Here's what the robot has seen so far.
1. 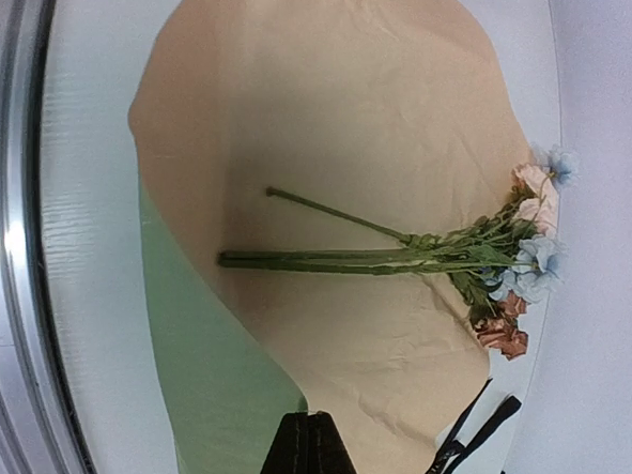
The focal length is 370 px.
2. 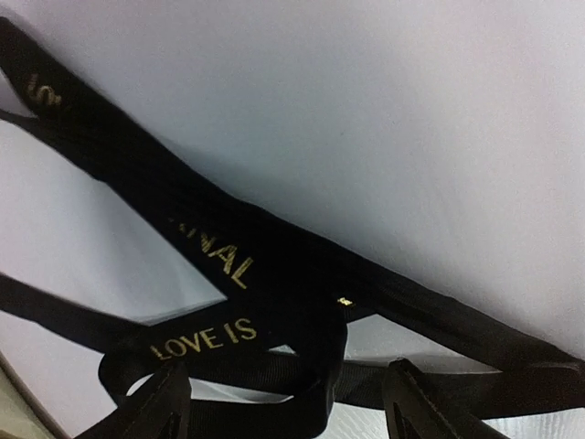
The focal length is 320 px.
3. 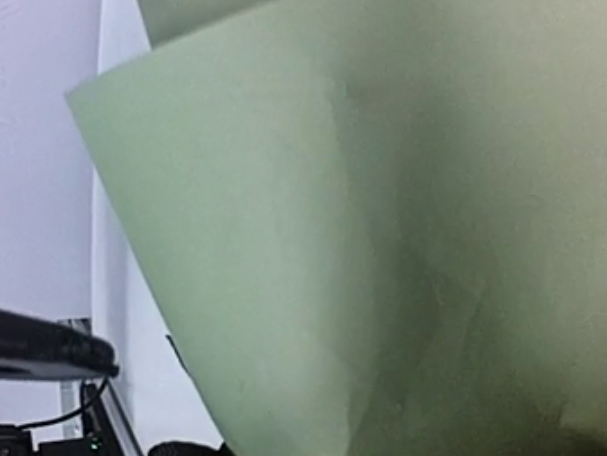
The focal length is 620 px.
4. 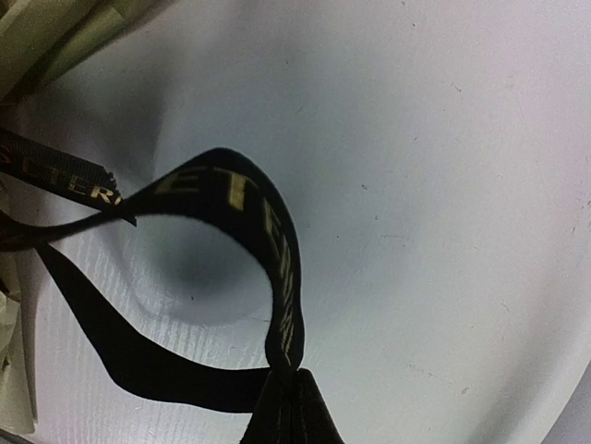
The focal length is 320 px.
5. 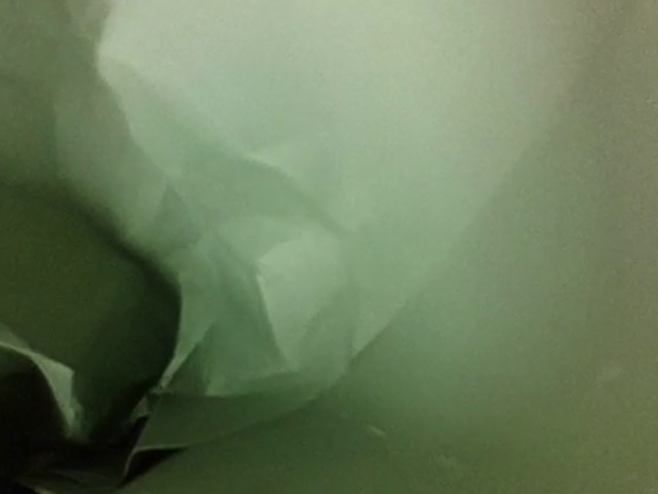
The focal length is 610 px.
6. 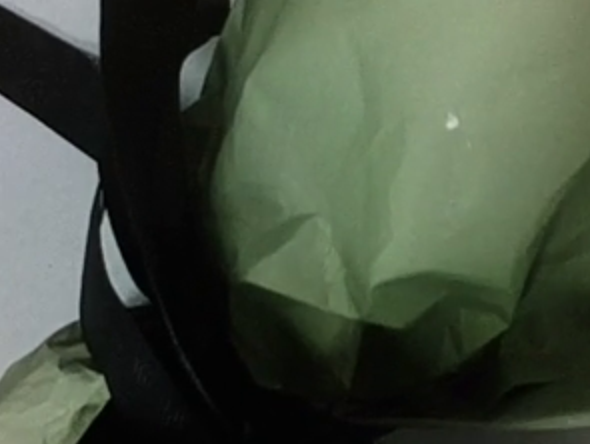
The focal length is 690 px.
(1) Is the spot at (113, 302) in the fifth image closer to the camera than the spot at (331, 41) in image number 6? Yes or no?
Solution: Yes
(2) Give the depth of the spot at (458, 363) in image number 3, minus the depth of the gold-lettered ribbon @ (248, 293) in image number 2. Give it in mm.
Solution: -55 millimeters
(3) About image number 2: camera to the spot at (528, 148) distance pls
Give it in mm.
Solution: 85 millimeters
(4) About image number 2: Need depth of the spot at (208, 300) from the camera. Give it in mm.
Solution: 111 millimeters
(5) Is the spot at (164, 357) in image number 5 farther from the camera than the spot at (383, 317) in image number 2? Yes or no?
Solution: No
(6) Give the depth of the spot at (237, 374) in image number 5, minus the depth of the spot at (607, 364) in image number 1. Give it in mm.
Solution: -431 millimeters
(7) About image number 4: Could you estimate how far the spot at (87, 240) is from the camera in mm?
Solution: 119 millimeters
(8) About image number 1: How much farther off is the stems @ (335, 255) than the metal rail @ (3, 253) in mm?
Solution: 138 millimeters
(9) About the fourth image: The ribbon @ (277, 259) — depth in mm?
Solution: 136 millimeters
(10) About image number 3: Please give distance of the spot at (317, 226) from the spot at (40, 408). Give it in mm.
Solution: 692 millimeters
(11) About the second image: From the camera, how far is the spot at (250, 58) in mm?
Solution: 86 millimeters
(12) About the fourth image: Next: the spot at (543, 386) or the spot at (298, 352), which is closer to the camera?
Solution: The spot at (298, 352)
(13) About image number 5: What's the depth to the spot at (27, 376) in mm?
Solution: 71 millimeters
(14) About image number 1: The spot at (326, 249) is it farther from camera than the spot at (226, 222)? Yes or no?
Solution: Yes
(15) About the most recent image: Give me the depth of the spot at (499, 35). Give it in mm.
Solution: 77 millimeters
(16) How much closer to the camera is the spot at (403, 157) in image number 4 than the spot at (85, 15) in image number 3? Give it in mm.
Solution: 416 millimeters
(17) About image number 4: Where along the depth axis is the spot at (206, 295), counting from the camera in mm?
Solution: 133 millimeters
